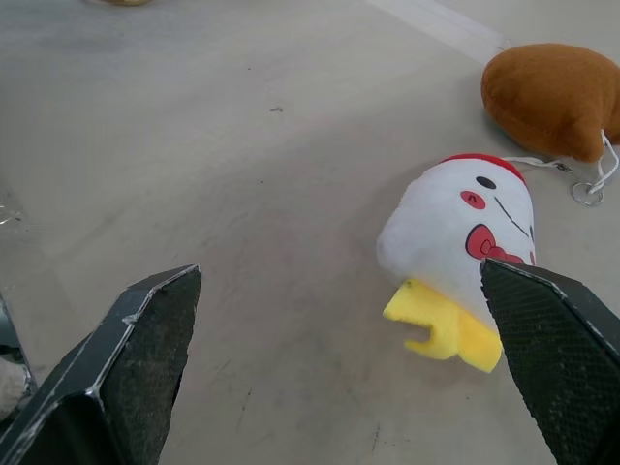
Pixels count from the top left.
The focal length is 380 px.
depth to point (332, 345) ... 6.3 in
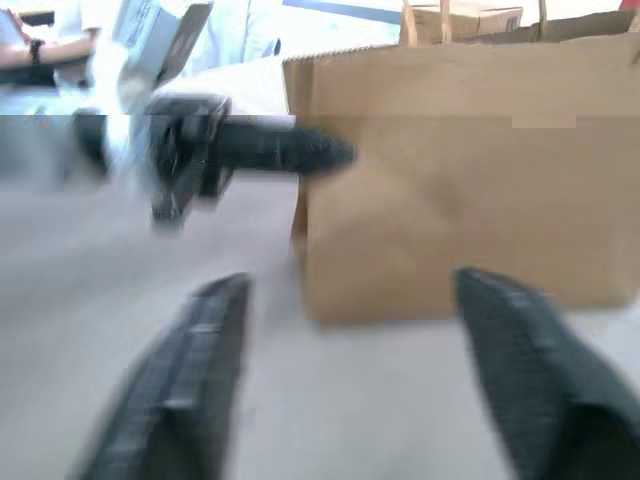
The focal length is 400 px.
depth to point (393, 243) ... 8.1 in
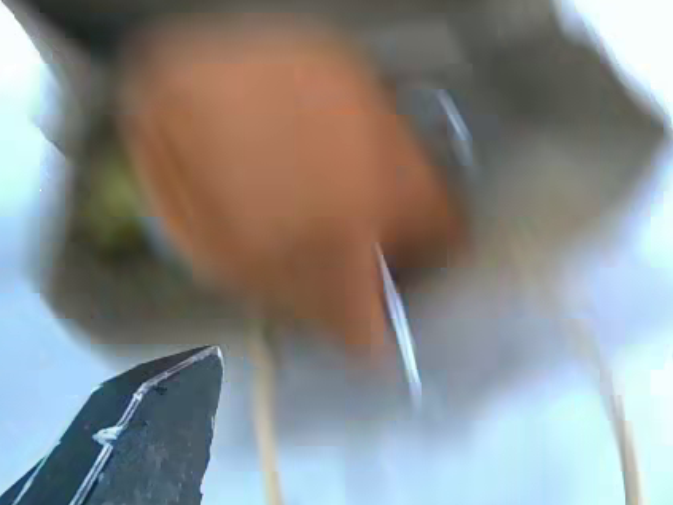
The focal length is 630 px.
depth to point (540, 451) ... 6.3 in
